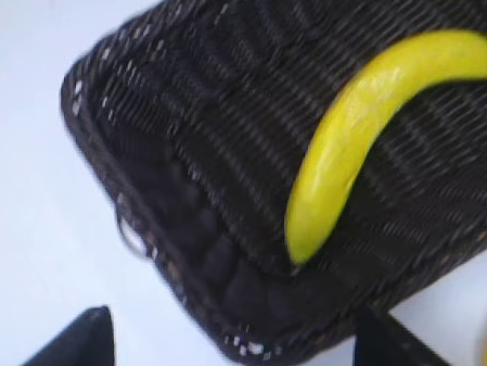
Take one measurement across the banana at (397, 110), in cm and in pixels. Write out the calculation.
Actual span ≈ 16.3 cm
Opposite edges: (288, 204), (485, 36)
Span in pixels = √((485 − 288)² + (204 − 36)²) = 259 px
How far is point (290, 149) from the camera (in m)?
0.345
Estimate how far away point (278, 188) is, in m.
0.346
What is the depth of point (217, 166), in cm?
34.8
